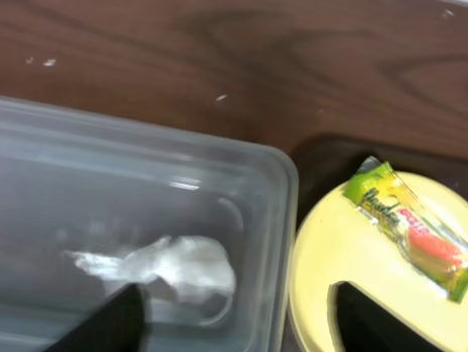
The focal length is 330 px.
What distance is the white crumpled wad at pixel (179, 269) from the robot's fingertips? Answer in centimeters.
17.4
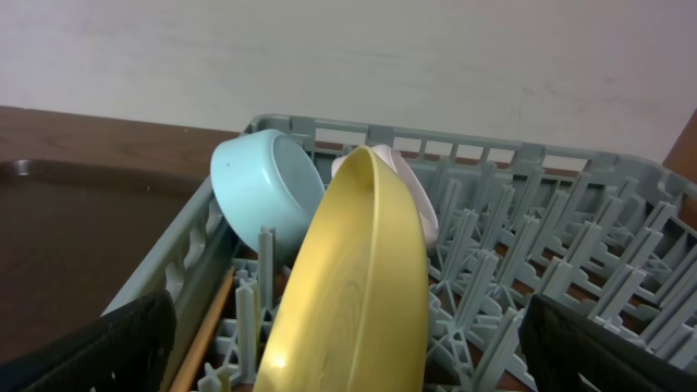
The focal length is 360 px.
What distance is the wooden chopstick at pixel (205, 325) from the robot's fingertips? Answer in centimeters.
19.4
